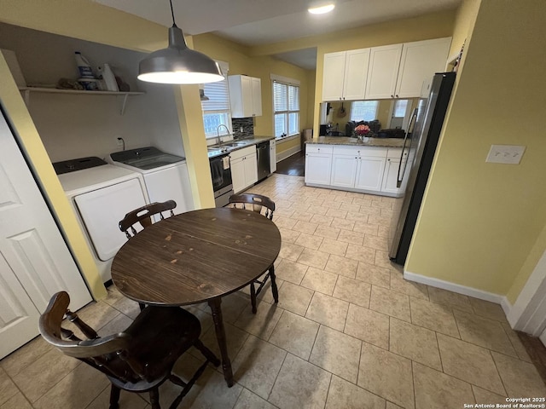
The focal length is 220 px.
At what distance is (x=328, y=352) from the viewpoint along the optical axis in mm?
1402

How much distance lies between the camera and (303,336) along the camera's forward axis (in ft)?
4.91

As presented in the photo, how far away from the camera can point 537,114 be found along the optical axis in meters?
1.24

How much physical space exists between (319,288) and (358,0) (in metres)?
3.27

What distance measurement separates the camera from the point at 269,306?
5.72ft

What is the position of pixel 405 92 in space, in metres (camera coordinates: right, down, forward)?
(2.08, -1.76, 3.41)

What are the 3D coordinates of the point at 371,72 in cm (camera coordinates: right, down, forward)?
(158, -213, 350)

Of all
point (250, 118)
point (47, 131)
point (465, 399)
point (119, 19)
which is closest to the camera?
point (465, 399)

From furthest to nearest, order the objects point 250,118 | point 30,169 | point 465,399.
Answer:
1. point 250,118
2. point 30,169
3. point 465,399

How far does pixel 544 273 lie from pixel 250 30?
14.1 feet

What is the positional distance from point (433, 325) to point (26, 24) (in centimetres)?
323

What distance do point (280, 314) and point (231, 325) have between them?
14.5 inches

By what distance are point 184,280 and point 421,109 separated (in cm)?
219

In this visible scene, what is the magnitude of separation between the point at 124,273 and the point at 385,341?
164 centimetres

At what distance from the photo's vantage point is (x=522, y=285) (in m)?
1.51

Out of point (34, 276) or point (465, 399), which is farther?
point (34, 276)

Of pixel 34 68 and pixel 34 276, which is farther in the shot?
pixel 34 68

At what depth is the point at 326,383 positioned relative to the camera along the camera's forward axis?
1.25m

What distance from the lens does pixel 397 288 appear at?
6.17ft

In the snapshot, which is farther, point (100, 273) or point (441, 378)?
point (100, 273)

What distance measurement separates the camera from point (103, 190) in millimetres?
1833

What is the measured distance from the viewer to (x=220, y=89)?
154 inches

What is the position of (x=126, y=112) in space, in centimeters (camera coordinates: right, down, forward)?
(-169, -107, 252)
